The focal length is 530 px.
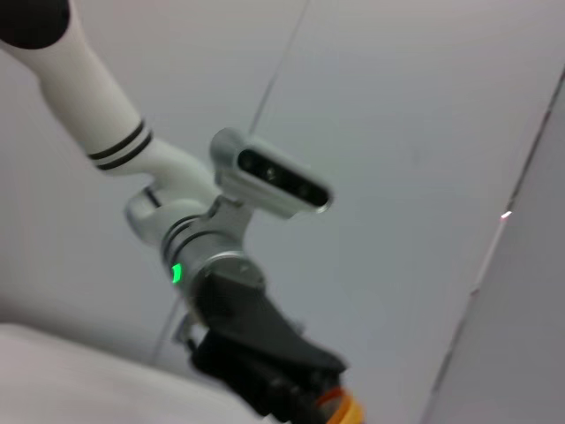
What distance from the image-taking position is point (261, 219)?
764mm

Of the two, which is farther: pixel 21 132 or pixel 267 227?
pixel 267 227

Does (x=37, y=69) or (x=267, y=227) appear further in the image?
(x=267, y=227)

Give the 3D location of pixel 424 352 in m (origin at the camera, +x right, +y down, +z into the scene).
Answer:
(0.215, 0.221, 0.853)

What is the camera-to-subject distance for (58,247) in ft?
2.30

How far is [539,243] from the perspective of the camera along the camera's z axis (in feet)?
2.57

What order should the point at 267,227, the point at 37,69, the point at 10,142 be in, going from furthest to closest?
the point at 267,227
the point at 10,142
the point at 37,69

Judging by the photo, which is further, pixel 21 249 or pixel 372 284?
pixel 372 284

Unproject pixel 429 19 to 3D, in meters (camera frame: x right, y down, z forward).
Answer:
(0.206, -0.283, 0.790)

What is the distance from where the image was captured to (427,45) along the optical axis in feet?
2.60

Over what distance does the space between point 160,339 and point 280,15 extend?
1.578 ft

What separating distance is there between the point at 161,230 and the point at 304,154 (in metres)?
0.35

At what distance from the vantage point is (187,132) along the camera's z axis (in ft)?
2.38

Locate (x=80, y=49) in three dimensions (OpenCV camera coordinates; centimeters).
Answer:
(-14.9, -11.8, 38.8)

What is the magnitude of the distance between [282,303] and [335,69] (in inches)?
13.69

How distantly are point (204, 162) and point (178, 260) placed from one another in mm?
327

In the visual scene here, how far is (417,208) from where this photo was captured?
2.694ft

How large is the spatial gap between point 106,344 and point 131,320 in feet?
0.15

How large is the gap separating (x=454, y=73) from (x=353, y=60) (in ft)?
0.53

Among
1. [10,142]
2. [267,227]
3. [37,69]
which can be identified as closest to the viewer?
[37,69]

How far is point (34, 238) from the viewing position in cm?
69.4

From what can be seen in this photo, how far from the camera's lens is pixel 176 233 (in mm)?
445

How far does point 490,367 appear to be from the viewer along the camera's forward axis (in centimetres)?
78.3
